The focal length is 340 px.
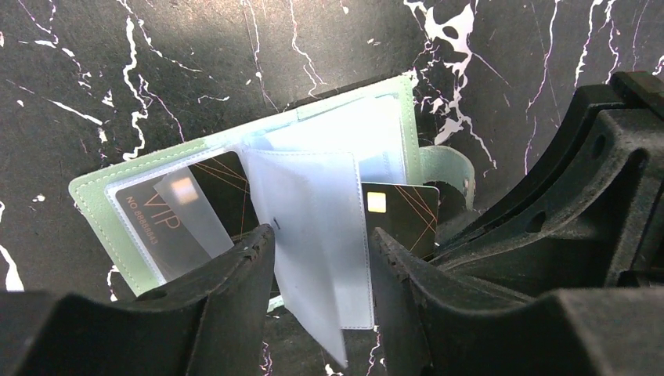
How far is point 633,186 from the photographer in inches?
3.80

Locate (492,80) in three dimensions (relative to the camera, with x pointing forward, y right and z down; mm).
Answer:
(184, 91, -61)

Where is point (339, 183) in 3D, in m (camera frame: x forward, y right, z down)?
(0.133, 0.005, -0.003)

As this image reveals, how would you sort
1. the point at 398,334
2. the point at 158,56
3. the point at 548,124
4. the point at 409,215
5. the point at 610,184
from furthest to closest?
the point at 548,124 → the point at 409,215 → the point at 158,56 → the point at 610,184 → the point at 398,334

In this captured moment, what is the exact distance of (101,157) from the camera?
0.143 meters

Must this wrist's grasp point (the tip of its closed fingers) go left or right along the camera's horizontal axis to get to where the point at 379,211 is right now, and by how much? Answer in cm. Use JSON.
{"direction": "right", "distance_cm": 2.8}

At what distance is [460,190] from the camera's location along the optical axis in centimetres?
19.4

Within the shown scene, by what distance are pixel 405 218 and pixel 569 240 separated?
6.3 cm

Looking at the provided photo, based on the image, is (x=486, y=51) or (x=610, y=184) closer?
(x=610, y=184)

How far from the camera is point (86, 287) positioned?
6.38 inches

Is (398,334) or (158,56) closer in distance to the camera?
(398,334)

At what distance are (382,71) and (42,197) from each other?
6.33 inches

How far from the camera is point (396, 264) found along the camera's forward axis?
9.7 cm

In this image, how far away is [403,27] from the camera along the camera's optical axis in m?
0.158

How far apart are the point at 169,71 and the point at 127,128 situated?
3.0 cm

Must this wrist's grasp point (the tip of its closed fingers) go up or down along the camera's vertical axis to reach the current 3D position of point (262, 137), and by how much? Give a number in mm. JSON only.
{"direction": "up", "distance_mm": 42}

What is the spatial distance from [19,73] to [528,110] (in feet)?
0.806

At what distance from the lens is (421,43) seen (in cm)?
16.4

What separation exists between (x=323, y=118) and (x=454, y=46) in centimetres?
7.8

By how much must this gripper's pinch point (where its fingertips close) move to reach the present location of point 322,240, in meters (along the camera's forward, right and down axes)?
(-0.007, 0.001, 0.003)

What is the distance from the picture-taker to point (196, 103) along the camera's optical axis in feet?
0.477

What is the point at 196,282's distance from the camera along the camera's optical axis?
0.275 ft

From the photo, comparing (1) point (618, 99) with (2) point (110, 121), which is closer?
(1) point (618, 99)

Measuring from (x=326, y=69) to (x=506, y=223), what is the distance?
0.103m

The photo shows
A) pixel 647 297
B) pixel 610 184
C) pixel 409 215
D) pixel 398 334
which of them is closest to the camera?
pixel 647 297

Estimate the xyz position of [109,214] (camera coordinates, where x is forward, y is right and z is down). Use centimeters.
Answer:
(15.0, -9.7, 1.0)

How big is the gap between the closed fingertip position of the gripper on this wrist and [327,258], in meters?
0.012
